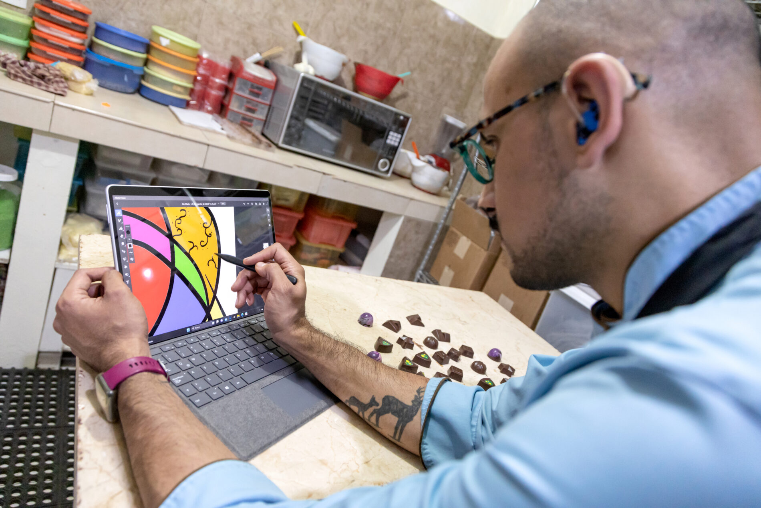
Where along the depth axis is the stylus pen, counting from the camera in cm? 87.9
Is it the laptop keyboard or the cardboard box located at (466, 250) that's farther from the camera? cardboard box
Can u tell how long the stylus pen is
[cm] 13.6
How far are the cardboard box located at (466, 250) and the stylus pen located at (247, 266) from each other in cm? 118.2
